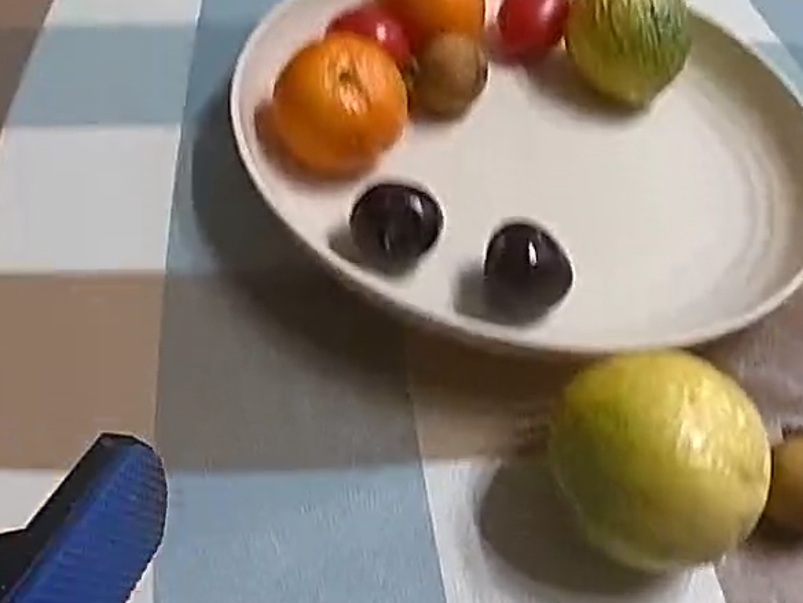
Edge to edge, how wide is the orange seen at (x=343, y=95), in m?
About 0.043m across.
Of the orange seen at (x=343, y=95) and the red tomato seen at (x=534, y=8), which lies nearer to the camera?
Should be the orange.
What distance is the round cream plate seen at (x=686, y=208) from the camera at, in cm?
Maybe 28.5cm.
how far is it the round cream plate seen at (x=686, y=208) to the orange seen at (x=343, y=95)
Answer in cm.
About 12.1cm apart.
